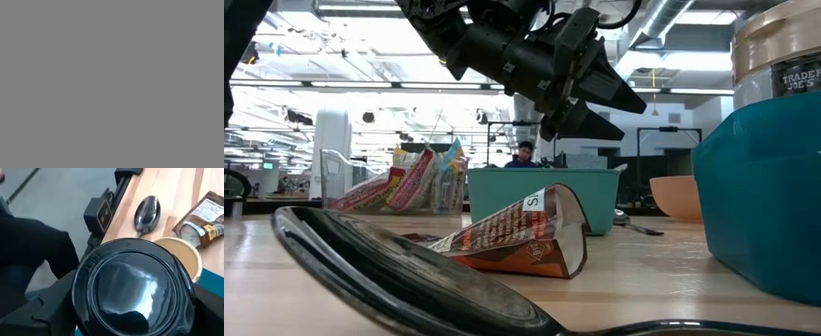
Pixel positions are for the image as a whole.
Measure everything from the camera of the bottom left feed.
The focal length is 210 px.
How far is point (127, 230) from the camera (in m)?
0.370
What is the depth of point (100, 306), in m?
0.074
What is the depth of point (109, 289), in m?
0.076
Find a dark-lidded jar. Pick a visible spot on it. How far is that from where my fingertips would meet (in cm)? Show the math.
Where the fingertips would meet: at (124, 281), depth ≈ 10.9 cm
Dark-lidded jar: at (134, 296), depth ≈ 7.4 cm
Forward = object depth − fingertip depth = 7.4 − 10.9 = -3.5 cm
Right of the fingertips ≈ 0.0 cm
Down from the fingertips ≈ 0.0 cm
Total distance = √(forward² + right² + down²) = √((-3.5)² + 0.0² + 0.0²) = 3.5 cm
